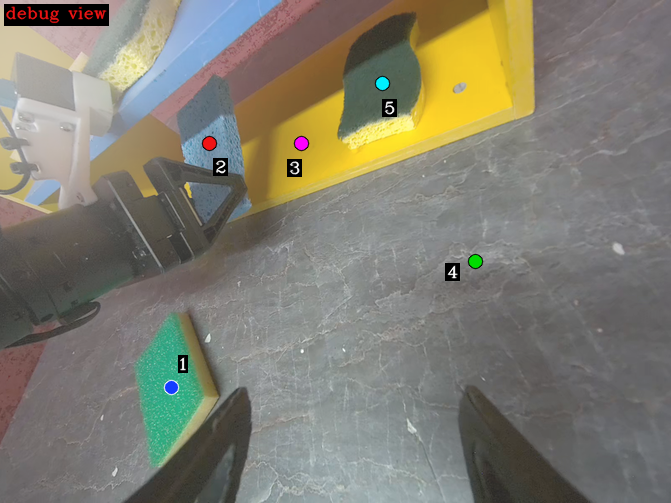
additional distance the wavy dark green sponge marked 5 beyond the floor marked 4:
5.4 cm
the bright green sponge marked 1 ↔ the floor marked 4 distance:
27.6 cm
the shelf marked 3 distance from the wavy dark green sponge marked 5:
10.9 cm
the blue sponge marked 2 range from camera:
27.3 cm
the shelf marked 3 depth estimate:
30.3 cm
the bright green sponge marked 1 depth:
26.6 cm
